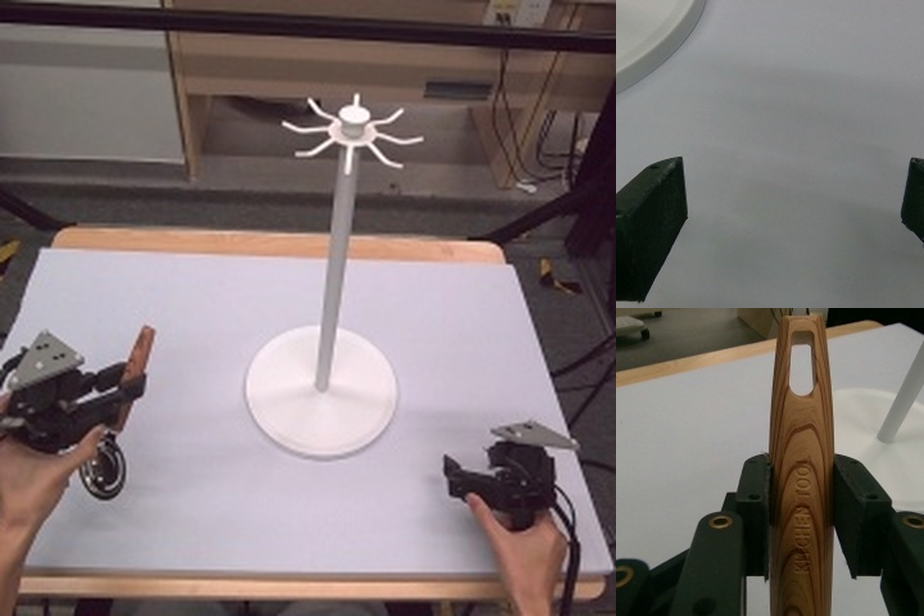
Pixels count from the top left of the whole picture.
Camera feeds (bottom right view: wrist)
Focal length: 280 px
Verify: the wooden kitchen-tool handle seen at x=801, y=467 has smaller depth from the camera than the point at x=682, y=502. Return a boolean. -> true
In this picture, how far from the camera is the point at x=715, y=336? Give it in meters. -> Looks like 1.806m.
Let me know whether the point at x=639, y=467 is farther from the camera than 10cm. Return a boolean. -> true
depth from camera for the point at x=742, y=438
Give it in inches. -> About 13.1in from the camera.
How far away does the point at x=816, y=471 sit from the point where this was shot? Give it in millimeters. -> Around 93mm.
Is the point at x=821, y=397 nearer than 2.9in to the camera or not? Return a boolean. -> false
